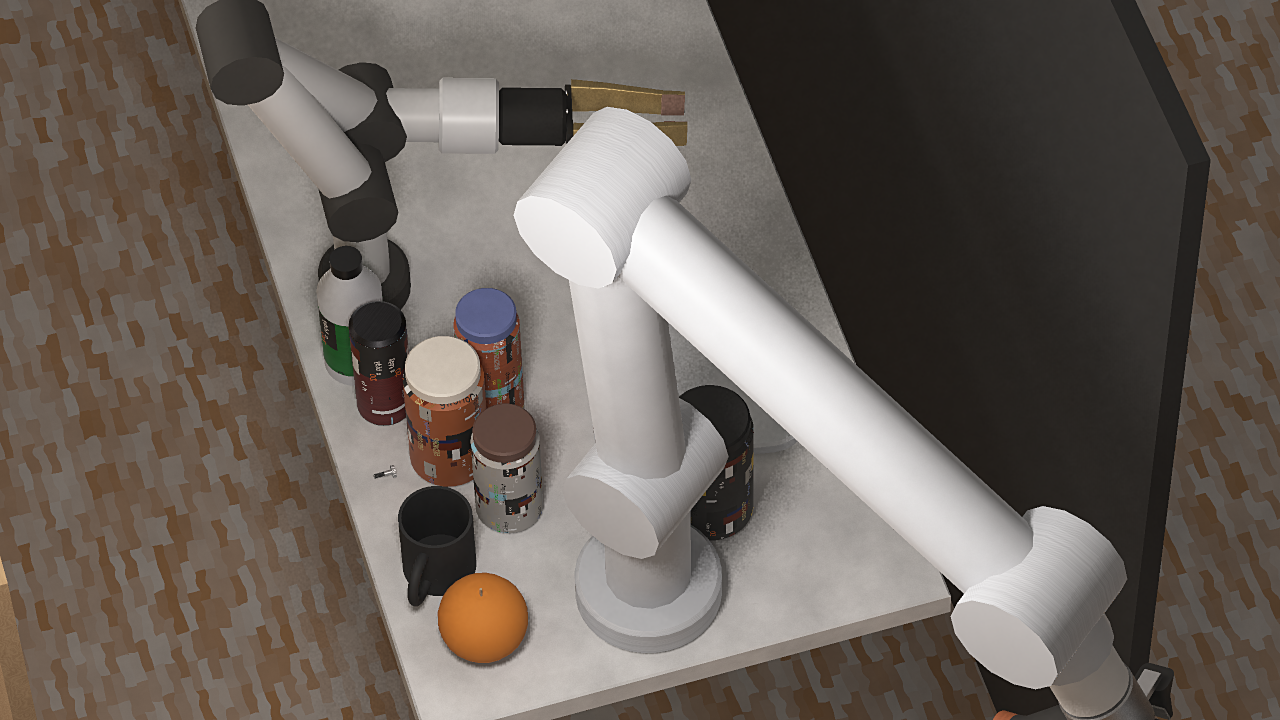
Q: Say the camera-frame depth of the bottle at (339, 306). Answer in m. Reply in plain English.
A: The depth of the bottle at (339, 306) is 4.72 metres.
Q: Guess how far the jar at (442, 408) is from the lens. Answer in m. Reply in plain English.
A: The z-distance from the camera to the jar at (442, 408) is 4.63 metres.
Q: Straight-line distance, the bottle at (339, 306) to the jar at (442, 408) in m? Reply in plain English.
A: Between the bottle at (339, 306) and the jar at (442, 408), the distance is 0.16 metres.
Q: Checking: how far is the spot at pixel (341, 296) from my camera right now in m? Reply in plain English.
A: The photo places the spot at pixel (341, 296) at a depth of 4.71 metres.
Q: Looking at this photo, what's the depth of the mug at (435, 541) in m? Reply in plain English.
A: The distance between the lens and the mug at (435, 541) is 4.70 metres.
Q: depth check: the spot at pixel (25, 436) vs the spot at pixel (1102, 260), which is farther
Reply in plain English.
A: Between the spot at pixel (25, 436) and the spot at pixel (1102, 260), the object deeper in the scene is the spot at pixel (25, 436).
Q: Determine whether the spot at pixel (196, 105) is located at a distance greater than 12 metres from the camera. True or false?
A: false
